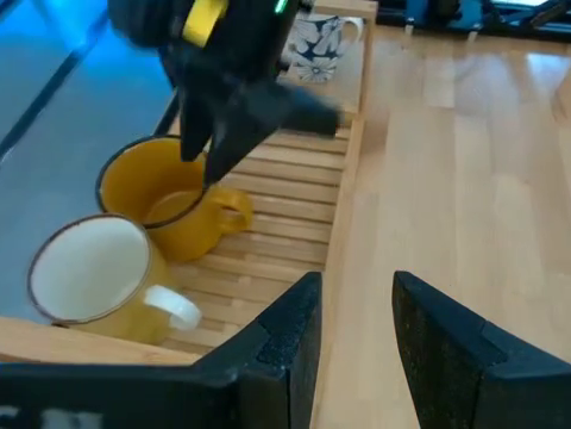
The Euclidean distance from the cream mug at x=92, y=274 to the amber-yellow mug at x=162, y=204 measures 14.3 cm.
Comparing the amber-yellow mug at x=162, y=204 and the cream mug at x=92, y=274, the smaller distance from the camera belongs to the cream mug.
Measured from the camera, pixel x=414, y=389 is 8.5 cm away.
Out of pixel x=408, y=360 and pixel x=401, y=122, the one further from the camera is pixel x=401, y=122.
